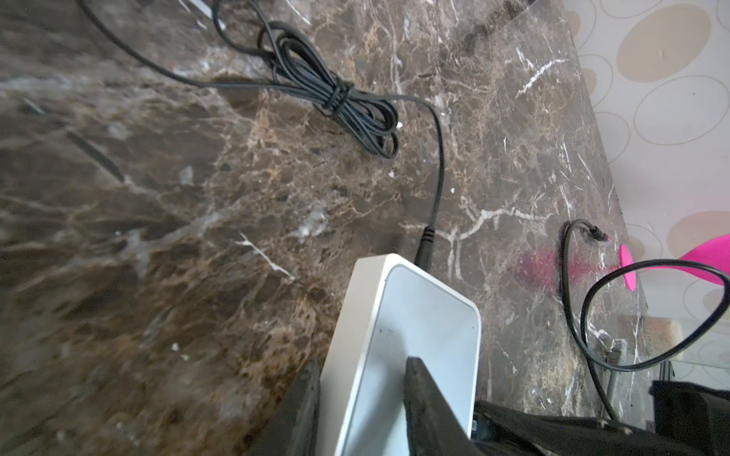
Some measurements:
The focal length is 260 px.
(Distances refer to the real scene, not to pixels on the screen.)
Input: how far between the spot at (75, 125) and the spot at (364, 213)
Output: 10.0 cm
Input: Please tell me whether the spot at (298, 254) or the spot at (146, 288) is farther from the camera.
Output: the spot at (298, 254)
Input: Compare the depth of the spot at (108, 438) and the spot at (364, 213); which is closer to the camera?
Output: the spot at (108, 438)
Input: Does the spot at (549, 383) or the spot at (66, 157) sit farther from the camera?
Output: the spot at (549, 383)
